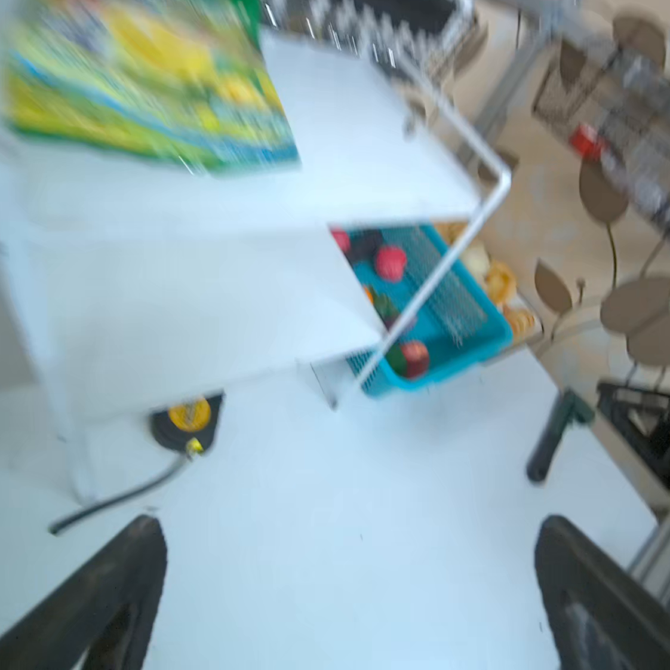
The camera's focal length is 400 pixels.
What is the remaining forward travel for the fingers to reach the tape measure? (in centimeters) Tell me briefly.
27.1 cm from the fingertips.
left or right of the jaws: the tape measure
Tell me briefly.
For the tape measure, it's left.
